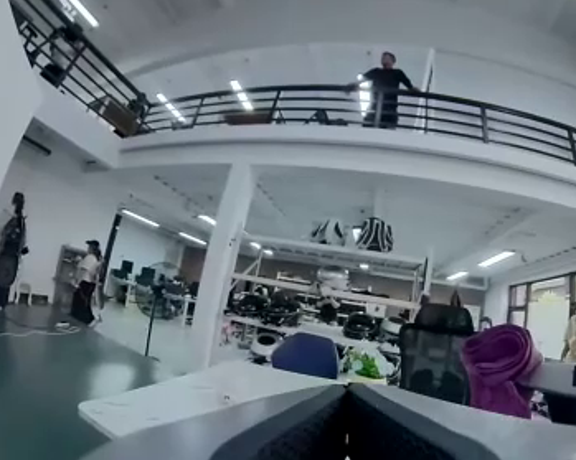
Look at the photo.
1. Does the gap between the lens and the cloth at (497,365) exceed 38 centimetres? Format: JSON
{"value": false}
